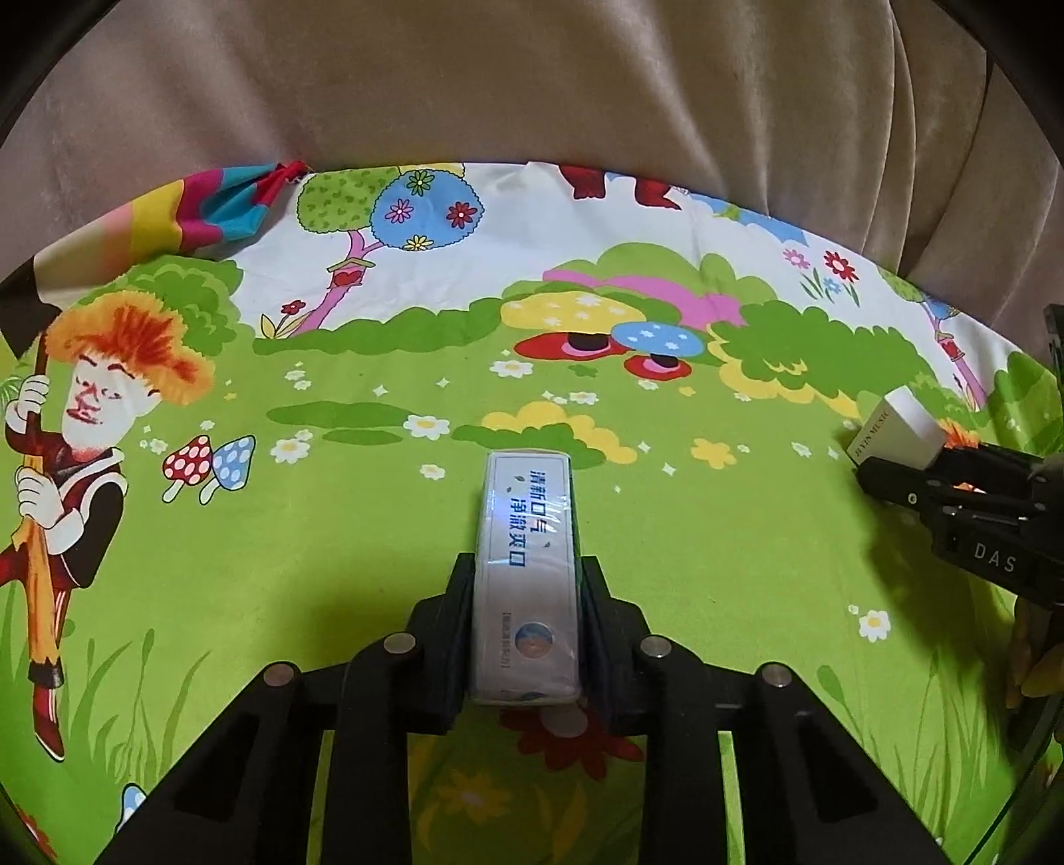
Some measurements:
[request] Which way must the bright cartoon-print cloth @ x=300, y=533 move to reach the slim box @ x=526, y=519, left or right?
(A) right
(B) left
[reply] (A) right
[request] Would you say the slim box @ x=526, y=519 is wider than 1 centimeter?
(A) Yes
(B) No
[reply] (A) Yes
